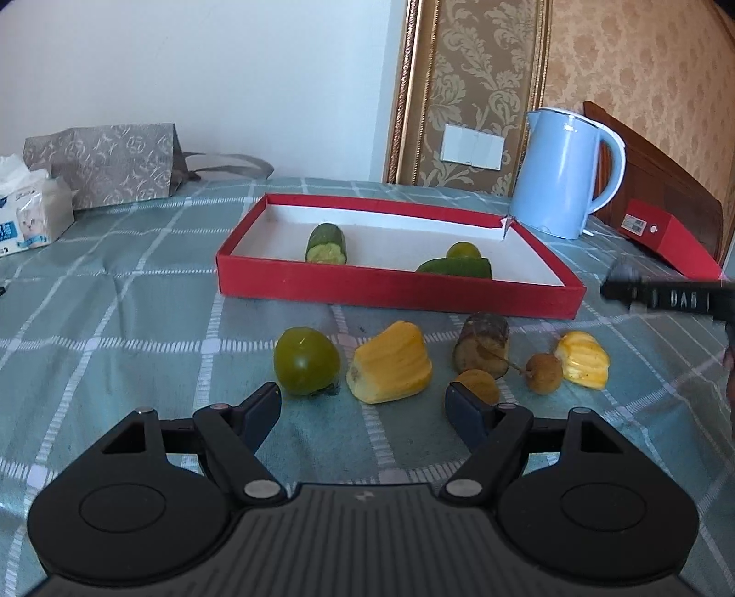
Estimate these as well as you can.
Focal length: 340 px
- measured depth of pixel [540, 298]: 26.0 centimeters
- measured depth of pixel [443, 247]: 37.6 centimeters
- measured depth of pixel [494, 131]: 72.7 centimeters
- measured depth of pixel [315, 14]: 55.8 centimeters
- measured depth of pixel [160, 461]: 6.1 centimeters
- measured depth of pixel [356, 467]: 14.2 centimeters
